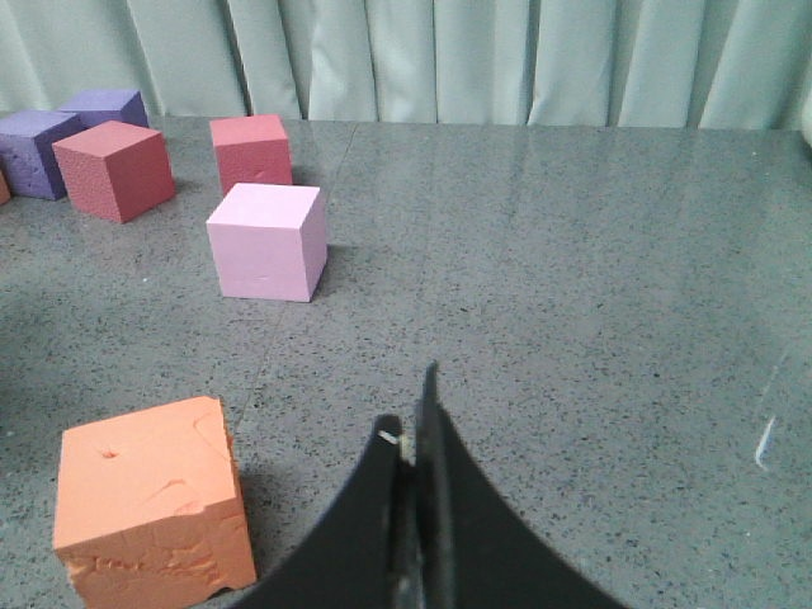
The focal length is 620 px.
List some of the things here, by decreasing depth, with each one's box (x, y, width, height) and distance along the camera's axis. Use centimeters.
- purple block: [58, 89, 90, 39], 58.1 cm
- purple block: [0, 110, 84, 89], 54.2 cm
- pink block: [211, 114, 81, 80], 52.3 cm
- pink block: [53, 121, 122, 101], 50.1 cm
- pink block: [207, 183, 120, 119], 40.8 cm
- orange block: [53, 397, 203, 212], 22.9 cm

